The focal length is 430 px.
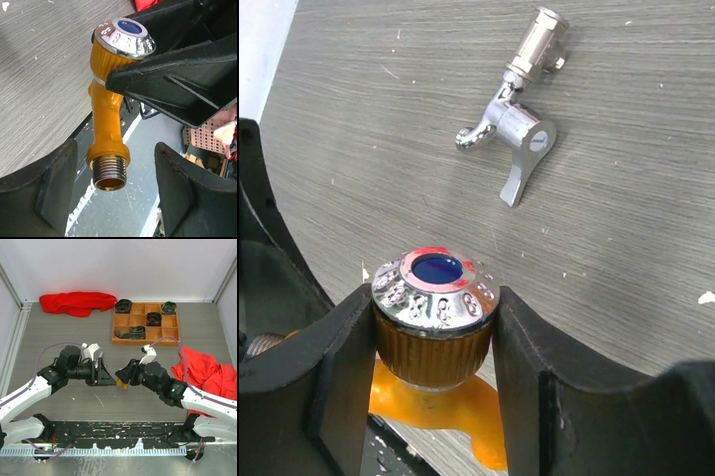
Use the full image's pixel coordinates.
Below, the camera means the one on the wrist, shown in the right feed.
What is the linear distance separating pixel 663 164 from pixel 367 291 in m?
0.203

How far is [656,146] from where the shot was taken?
26.7cm

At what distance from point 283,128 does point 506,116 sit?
371 millimetres

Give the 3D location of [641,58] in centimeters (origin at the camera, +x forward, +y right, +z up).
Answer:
(28.3, 10.4, 11.4)

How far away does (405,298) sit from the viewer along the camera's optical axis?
12.0 cm

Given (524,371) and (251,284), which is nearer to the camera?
(524,371)

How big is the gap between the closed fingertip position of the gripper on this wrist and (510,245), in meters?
0.170

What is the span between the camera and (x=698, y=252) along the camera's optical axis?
0.244 m

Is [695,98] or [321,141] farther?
[321,141]

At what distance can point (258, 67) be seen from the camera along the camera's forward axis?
0.626 m

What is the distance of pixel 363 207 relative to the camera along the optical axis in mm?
416

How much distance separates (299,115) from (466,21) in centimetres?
25.6

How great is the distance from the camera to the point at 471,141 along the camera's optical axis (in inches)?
12.73

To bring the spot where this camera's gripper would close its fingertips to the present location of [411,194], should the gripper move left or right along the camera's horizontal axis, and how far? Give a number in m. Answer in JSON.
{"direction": "left", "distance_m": 0.043}

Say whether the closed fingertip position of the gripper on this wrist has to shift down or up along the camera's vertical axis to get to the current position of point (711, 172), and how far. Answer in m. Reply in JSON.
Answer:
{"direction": "up", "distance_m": 0.056}

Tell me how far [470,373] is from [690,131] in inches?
8.12

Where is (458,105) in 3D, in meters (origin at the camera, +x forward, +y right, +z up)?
(0.367, -0.016, 0.113)

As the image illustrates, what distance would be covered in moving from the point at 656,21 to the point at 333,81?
350 mm

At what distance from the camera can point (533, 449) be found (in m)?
0.082

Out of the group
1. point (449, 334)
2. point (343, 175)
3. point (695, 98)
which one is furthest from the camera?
point (343, 175)

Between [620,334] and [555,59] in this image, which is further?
[555,59]

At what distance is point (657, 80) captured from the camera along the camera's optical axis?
0.274 m

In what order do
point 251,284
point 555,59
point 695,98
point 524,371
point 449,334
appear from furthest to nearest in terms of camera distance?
point 555,59
point 695,98
point 251,284
point 449,334
point 524,371

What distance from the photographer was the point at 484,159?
340 mm

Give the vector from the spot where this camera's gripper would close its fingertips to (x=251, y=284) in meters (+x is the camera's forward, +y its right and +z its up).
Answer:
(0.035, -0.085, -0.001)

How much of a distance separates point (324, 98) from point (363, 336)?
0.449 meters

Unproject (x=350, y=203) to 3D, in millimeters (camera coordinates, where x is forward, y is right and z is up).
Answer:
(428, -129, 35)
